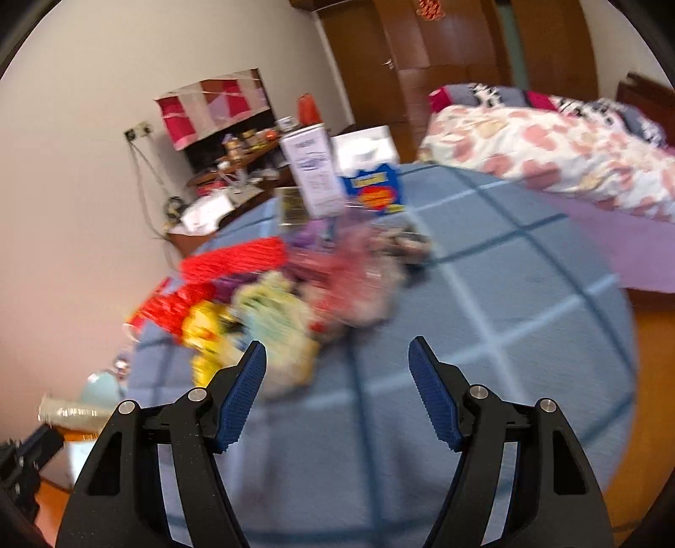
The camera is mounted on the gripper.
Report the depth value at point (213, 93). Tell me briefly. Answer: 1198 mm from the camera.
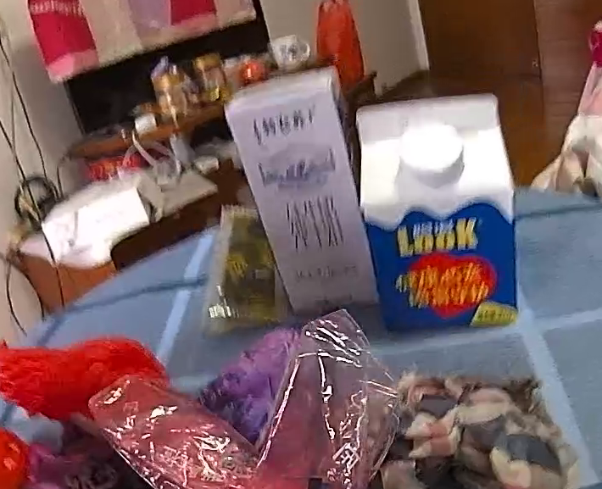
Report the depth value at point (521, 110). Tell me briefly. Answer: 2875 mm from the camera.
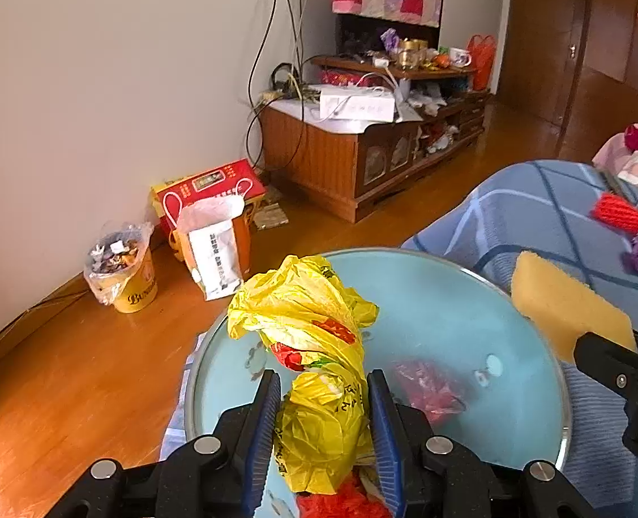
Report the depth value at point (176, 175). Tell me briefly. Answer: 1185 mm from the camera.
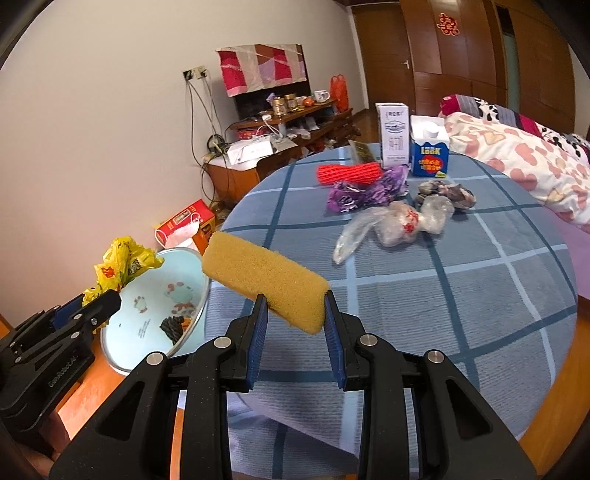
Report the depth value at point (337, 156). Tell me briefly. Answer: 477 mm from the camera.
